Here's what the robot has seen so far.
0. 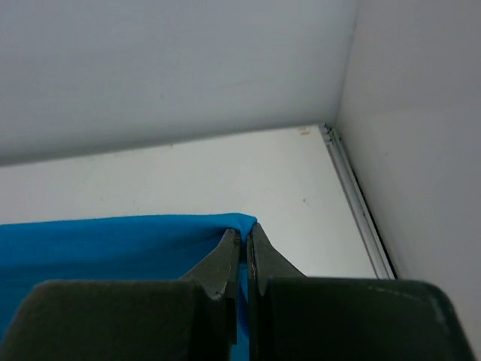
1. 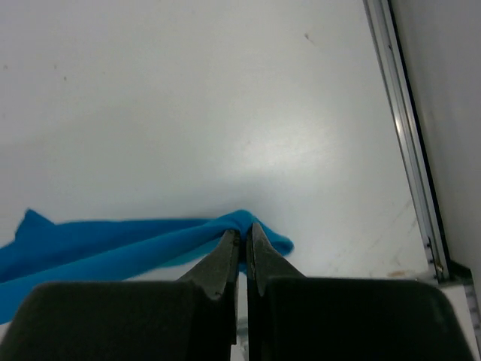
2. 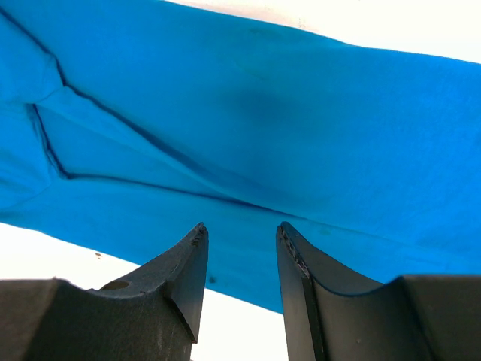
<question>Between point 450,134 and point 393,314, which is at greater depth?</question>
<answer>Probably point 450,134.</answer>
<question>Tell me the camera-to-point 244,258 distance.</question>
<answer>259 mm from the camera.</answer>
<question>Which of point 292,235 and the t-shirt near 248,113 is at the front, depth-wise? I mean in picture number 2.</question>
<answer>That would be point 292,235.</answer>
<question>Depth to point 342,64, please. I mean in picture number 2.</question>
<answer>Somewhere near 180 mm.</answer>
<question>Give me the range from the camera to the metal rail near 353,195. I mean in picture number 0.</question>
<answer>772 mm, roughly.</answer>
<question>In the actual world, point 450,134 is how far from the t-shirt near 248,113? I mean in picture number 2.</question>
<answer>It comes to 128 mm.</answer>
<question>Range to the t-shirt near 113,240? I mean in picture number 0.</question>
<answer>About 178 mm.</answer>
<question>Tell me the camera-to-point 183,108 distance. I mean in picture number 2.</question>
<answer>Depth: 218 mm.</answer>
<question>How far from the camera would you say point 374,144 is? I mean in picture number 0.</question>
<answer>The depth is 714 mm.</answer>
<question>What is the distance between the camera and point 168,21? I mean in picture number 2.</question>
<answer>About 196 mm from the camera.</answer>
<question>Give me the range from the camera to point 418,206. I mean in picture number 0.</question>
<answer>The depth is 574 mm.</answer>
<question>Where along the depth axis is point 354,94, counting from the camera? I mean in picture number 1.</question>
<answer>506 mm.</answer>
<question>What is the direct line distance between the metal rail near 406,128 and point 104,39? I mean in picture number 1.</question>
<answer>Around 550 mm.</answer>
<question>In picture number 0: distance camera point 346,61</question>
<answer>That's 783 mm.</answer>
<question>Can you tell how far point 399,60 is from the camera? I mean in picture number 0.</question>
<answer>556 mm, roughly.</answer>
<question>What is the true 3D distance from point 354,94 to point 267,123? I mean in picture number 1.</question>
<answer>It comes to 159 mm.</answer>
